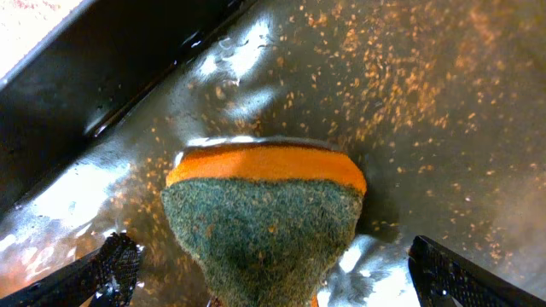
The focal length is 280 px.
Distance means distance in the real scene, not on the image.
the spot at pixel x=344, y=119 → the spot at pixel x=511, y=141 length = 6.6 cm
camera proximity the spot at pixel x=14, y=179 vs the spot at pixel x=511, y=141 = The spot at pixel x=14, y=179
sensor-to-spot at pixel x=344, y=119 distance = 9.5 cm
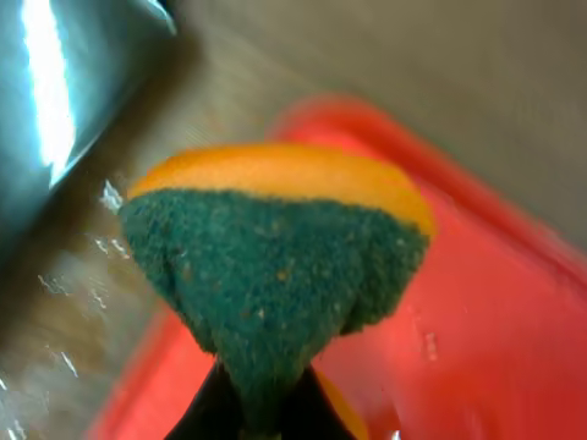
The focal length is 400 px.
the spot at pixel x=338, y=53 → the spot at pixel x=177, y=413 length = 23.6 cm
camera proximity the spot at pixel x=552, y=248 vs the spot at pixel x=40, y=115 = The spot at pixel x=40, y=115
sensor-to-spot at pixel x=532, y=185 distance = 29.0 cm
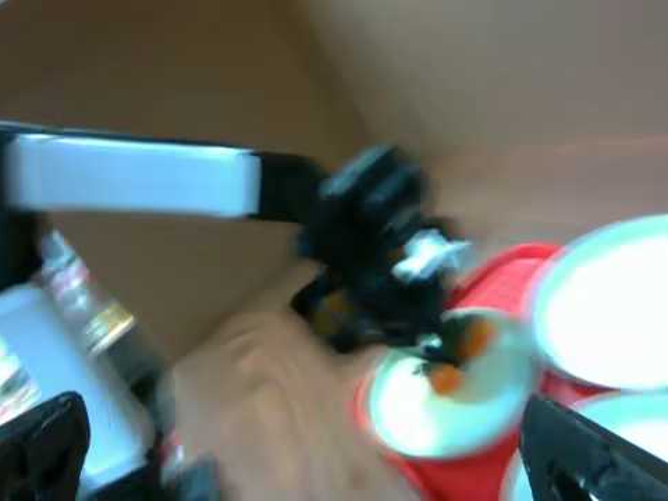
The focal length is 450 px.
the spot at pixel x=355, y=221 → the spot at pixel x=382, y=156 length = 6.4 cm
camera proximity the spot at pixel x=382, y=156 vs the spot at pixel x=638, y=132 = The spot at pixel x=382, y=156
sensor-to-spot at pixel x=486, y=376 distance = 45.7 cm
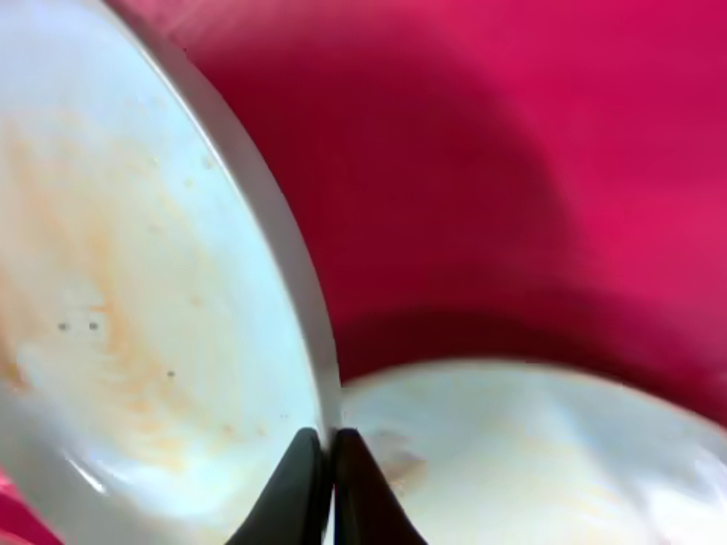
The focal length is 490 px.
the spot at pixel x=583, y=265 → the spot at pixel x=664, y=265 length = 1.9 cm
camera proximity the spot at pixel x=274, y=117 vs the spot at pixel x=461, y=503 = The spot at pixel x=274, y=117
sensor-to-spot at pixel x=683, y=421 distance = 14.0 cm
